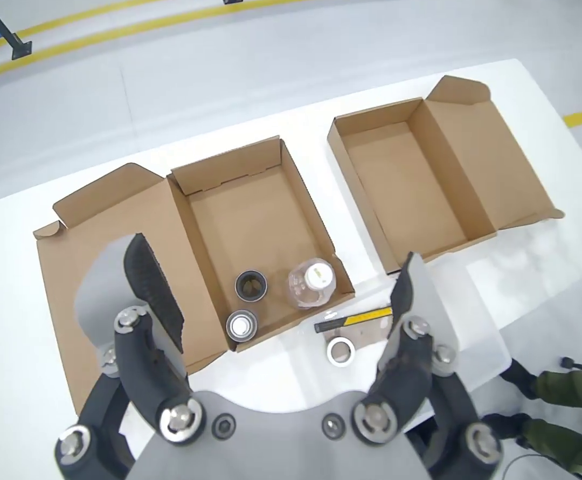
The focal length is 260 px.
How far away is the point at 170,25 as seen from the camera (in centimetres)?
164.5

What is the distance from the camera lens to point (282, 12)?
5.846 ft

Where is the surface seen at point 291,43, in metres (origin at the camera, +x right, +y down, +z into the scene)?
(0.006, -1.304, 1.688)

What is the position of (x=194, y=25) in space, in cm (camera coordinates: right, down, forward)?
(-64.0, -143.2, 166.3)

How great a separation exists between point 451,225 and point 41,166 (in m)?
1.873

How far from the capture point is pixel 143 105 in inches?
57.04

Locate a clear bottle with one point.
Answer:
(311, 283)

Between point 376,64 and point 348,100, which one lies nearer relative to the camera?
point 348,100

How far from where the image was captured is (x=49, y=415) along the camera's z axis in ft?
1.253

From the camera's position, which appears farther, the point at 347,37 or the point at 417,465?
the point at 347,37

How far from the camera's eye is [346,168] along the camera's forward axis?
1.681ft

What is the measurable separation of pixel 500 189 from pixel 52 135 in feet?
6.593

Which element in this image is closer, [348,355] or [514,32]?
[348,355]

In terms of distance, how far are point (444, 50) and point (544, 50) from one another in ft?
3.738

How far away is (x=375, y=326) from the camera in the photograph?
0.472 metres

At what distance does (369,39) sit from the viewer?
69.98 inches

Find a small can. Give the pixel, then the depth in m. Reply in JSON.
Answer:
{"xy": [241, 326], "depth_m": 0.353}

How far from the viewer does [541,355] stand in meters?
1.221

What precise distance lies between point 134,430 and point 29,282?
323 mm
